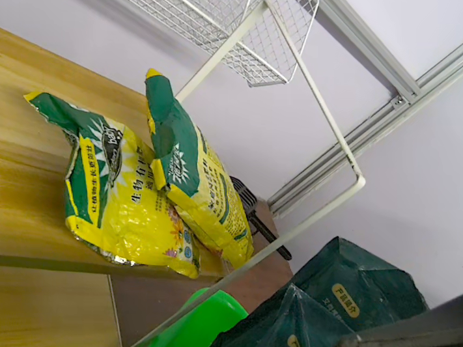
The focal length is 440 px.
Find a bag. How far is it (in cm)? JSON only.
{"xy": [192, 178], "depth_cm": 32.4}
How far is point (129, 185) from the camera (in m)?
0.309
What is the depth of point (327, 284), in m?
0.359
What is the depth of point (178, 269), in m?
0.337
